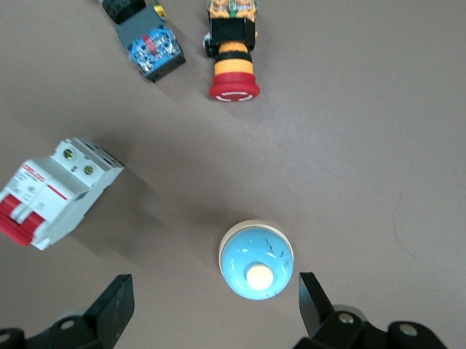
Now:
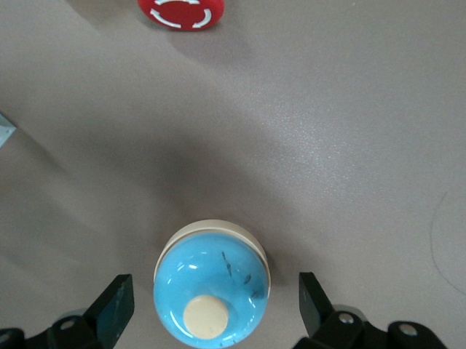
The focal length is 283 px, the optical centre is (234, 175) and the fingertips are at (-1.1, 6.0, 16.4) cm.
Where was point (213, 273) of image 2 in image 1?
[261, 251]
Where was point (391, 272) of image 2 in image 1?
[369, 247]
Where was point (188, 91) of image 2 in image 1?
[235, 138]
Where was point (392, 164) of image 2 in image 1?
[366, 178]
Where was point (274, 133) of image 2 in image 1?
[290, 162]
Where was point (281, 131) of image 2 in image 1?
[295, 160]
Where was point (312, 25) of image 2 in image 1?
[312, 93]
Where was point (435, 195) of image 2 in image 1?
[395, 196]
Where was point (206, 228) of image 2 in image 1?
[252, 225]
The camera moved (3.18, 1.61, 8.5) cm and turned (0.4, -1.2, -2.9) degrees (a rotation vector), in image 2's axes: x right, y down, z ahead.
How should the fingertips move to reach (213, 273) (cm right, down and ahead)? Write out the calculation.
In image 1: (261, 251)
Lens distortion: small
With the camera's turn undone = (261, 251) rotated by (-0.4, 1.2, 2.9) degrees = (263, 255)
Disparity in x = 263 - 213 = 50 px
Pixels from centre = 263 - 234 = 29 px
Depth = (focal length * move right - pixels from centre * move ahead) / disparity = (283 * 3.18 - 29 * 8.5) / 50 = (899.94 - 246.5) / 50 = 653.44 / 50 = 13.1 cm
Right of the camera = (x - centre x) * depth / focal length = (213 - 234) * 13.1 / 283 = -1.0 cm
Down from the camera = (y - centre y) * depth / focal length = (273 - 175) * 13.1 / 283 = 4.5 cm
Offset = (right, down, depth) - fingertips = (-1.0, 4.5, 13.1) - (-1.1, 6.0, 16.4) = (0.1, -1.5, -3.3) cm
Between the fingers? maybe
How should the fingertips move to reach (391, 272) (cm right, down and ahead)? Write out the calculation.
In image 1: (369, 247)
Lens distortion: small
With the camera's turn undone = (369, 247) rotated by (-0.4, 1.2, 2.9) degrees = (373, 257)
Disparity in x = 373 - 391 = -18 px
Pixels from centre = 373 - 234 = 139 px
Depth = (focal length * move right - pixels from centre * move ahead) / disparity = (283 * 3.18 - 139 * 8.5) / (-18) = (899.94 - 1181.5) / (-18) = -281.56 / (-18) = 15.6 cm
Right of the camera: about 8.8 cm
Down from the camera: about 5.4 cm
Offset = (right, down, depth) - fingertips = (8.8, 5.4, 15.6) - (-1.1, 6.0, 16.4) = (9.9, -0.6, -0.8) cm
Between the fingers? no
